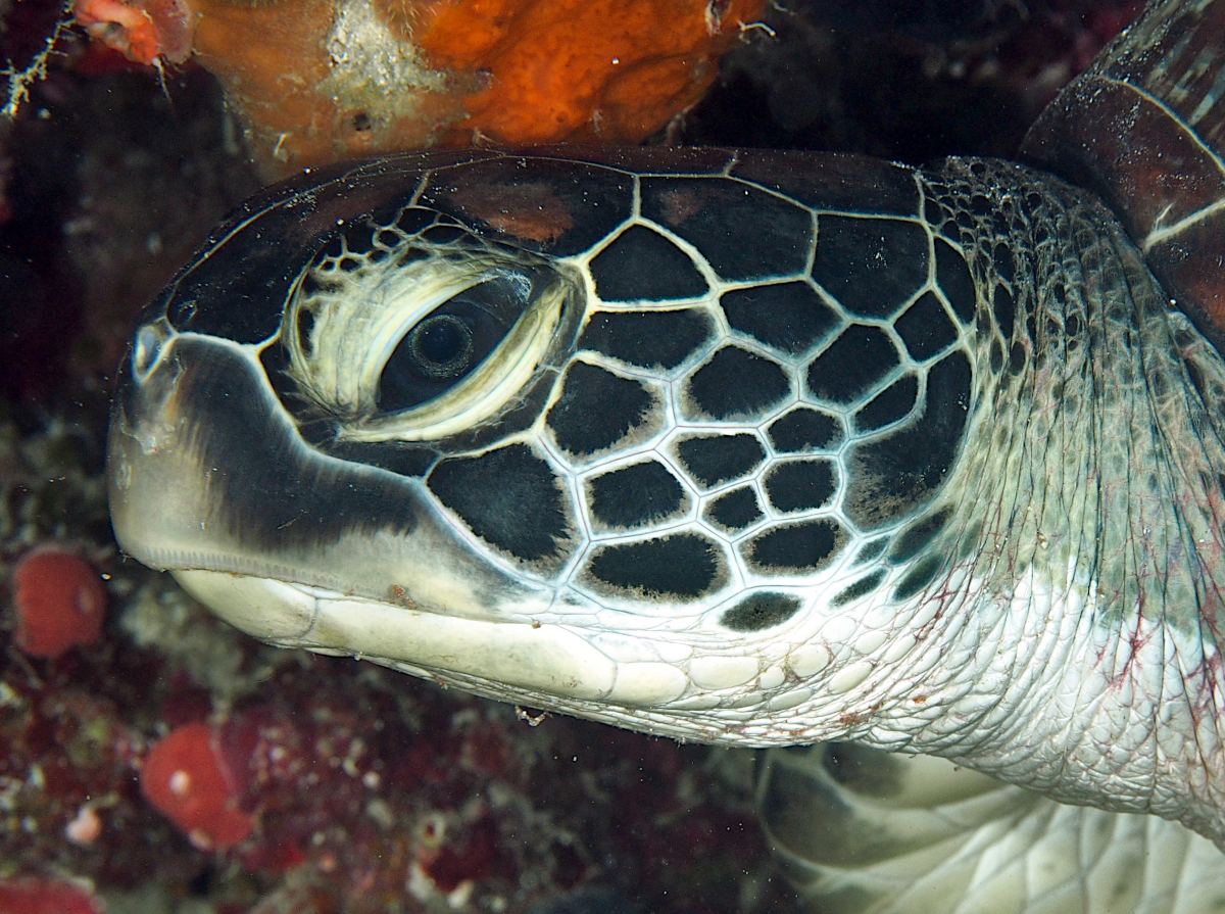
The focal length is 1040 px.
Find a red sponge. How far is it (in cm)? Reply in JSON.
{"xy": [195, 788], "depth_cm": 18.7}
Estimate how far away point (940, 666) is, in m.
0.162
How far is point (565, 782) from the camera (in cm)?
22.9
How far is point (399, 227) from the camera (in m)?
0.132
